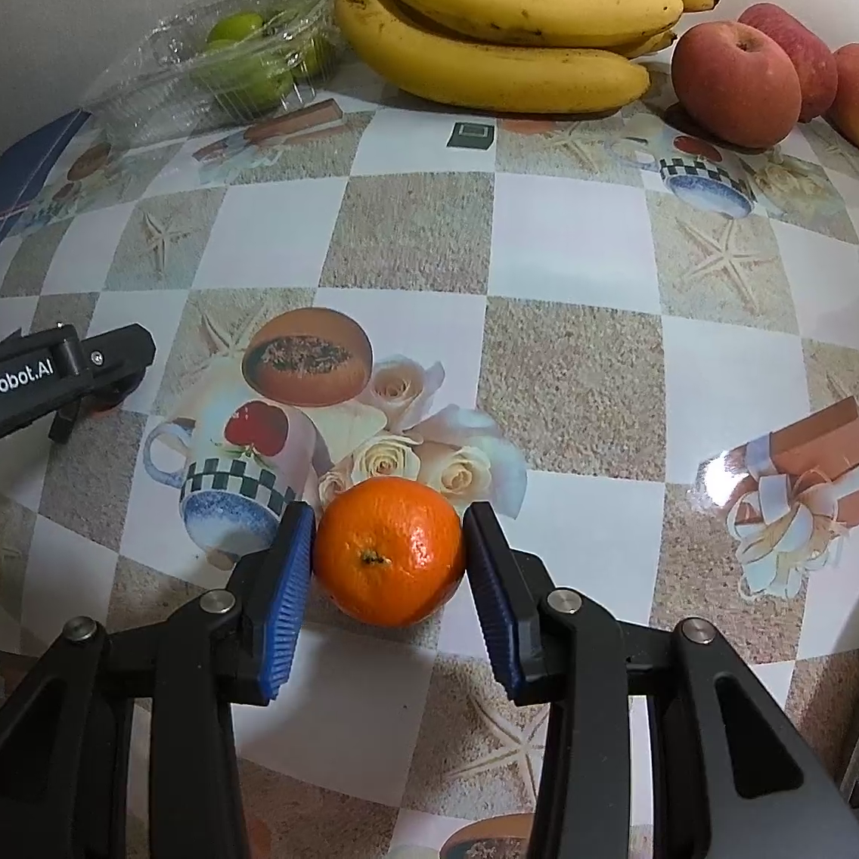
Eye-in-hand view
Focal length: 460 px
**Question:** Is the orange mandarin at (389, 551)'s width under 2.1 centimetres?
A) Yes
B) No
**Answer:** B) No

